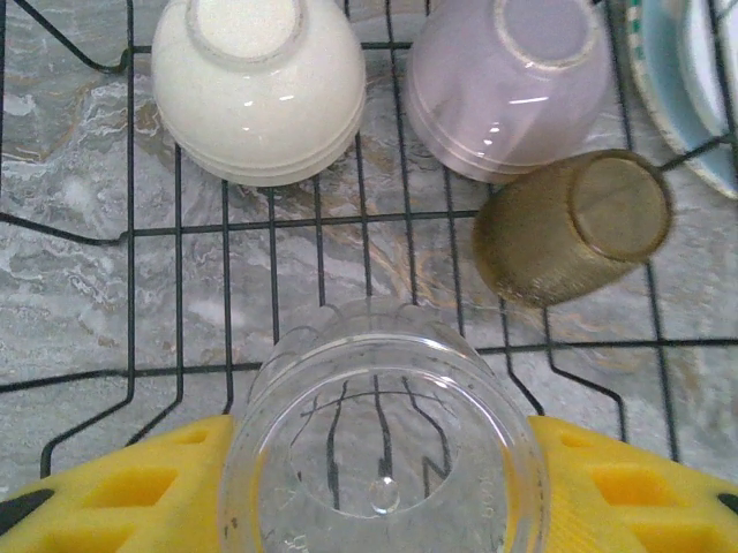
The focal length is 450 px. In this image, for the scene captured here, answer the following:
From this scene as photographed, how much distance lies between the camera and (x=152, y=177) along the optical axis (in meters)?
0.27

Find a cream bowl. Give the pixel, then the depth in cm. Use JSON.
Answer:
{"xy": [260, 86], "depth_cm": 20.1}

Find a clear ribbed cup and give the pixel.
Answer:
(381, 444)

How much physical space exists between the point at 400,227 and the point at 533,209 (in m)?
0.10

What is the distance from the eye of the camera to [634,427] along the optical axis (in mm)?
279

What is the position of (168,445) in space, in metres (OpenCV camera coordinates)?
(-0.036, 0.029, 0.078)

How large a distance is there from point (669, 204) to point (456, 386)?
0.534ft

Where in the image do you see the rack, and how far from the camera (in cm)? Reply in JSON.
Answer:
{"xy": [346, 230], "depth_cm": 27.9}

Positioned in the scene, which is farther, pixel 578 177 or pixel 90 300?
pixel 90 300

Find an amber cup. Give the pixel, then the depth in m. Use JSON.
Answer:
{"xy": [573, 225], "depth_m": 0.183}

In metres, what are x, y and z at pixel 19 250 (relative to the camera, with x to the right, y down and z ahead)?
(-0.206, -0.015, 0.259)

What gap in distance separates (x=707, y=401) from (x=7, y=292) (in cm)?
43.0

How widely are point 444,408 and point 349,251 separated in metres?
0.20

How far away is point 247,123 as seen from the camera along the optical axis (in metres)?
0.21

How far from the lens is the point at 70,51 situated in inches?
10.25

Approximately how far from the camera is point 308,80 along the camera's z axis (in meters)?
0.21

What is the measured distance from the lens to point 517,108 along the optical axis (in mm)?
216

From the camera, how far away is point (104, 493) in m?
0.07

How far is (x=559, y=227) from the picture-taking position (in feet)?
0.62

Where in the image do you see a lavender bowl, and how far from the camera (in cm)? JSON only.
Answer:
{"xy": [507, 81], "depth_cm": 21.1}

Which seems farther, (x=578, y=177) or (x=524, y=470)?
(x=578, y=177)

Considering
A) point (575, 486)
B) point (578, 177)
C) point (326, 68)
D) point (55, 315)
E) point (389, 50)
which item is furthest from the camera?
point (389, 50)
